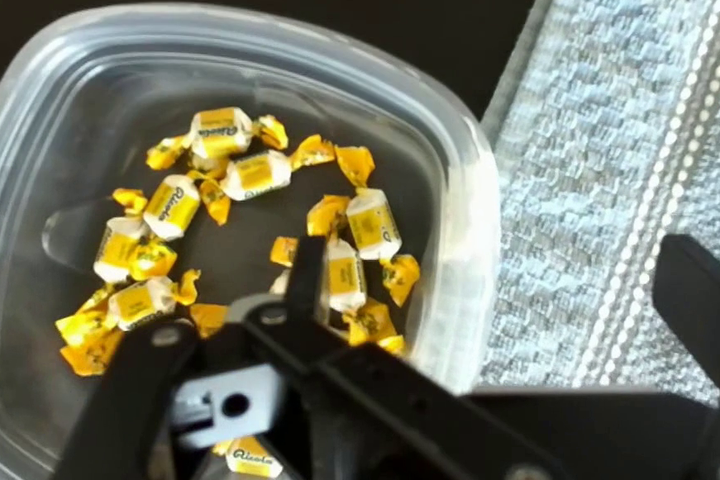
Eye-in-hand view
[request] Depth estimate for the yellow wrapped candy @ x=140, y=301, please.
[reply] It's roughly 22 cm from the lens.
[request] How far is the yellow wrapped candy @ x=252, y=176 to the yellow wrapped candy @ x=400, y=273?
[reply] My estimate is 7 cm.
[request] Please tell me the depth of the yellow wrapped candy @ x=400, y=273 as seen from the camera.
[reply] I'd say 22 cm.
